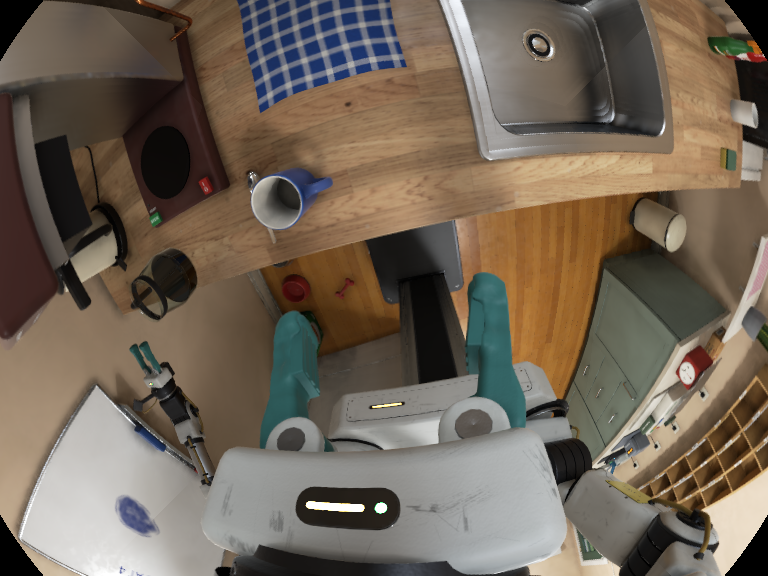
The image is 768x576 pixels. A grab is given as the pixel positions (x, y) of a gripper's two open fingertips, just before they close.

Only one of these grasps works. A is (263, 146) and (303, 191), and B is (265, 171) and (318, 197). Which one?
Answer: B

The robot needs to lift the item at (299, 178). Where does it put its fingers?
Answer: [[269, 170], [308, 215]]

